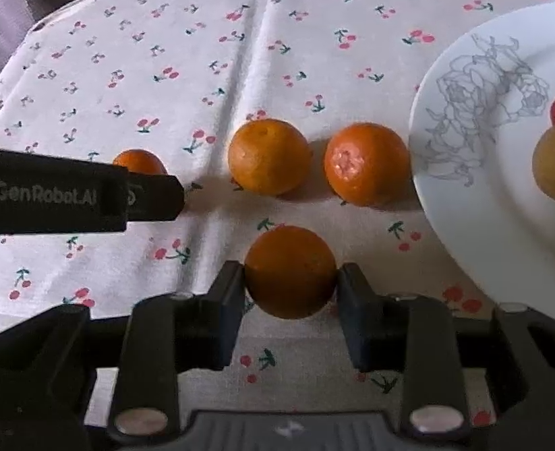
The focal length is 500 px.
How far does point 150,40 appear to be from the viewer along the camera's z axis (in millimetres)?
334

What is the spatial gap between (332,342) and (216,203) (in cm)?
8.7

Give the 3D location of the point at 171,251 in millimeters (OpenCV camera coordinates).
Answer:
(-46, 12, 216)

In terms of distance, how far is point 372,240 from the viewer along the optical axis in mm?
192

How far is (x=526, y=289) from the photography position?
0.485 ft

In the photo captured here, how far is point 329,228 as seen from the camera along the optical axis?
201 mm

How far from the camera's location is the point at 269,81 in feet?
0.868

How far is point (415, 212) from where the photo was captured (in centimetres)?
19.3

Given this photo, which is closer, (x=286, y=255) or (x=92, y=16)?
(x=286, y=255)

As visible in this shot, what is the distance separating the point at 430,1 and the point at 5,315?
29.4 centimetres

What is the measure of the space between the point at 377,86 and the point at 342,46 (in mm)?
42

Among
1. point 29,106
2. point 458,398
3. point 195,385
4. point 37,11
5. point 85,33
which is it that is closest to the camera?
point 458,398

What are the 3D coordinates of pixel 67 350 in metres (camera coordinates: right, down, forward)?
(-0.034, 0.021, 0.075)

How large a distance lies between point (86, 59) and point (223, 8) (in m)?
0.112

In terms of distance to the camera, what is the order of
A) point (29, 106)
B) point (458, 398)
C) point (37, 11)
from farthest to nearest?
point (37, 11), point (29, 106), point (458, 398)

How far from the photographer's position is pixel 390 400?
5.99 inches

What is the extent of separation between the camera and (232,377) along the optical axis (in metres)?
0.172

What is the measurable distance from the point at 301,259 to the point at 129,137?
6.78 inches

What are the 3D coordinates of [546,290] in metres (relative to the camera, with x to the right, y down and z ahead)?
(0.087, 0.023, 0.146)

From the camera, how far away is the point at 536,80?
0.209m

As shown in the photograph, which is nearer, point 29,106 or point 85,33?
point 29,106

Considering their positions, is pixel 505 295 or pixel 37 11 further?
pixel 37 11

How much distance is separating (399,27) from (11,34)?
1.637 feet
